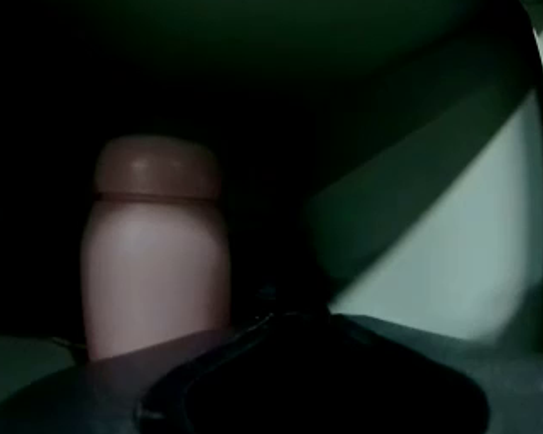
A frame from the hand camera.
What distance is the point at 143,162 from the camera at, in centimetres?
11 centimetres
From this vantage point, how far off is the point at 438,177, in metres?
0.16 metres
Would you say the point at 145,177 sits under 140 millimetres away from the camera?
Yep
